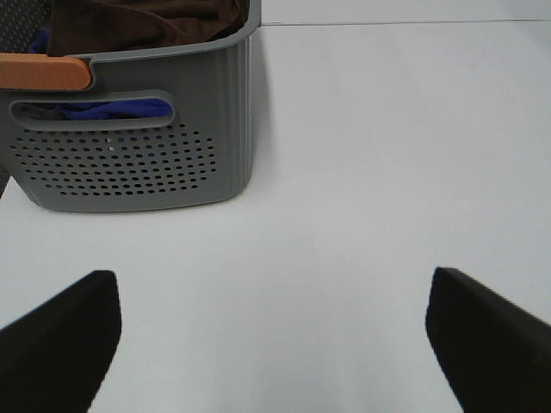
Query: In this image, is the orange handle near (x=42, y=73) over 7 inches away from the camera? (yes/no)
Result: yes
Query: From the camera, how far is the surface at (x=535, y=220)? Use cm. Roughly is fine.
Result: 45
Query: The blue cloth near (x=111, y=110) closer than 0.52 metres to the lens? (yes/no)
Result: yes
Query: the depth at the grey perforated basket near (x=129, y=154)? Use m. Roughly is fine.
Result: 0.37
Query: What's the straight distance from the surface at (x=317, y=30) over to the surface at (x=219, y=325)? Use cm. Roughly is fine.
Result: 51
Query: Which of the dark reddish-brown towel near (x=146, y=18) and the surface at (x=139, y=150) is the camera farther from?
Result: dark reddish-brown towel near (x=146, y=18)
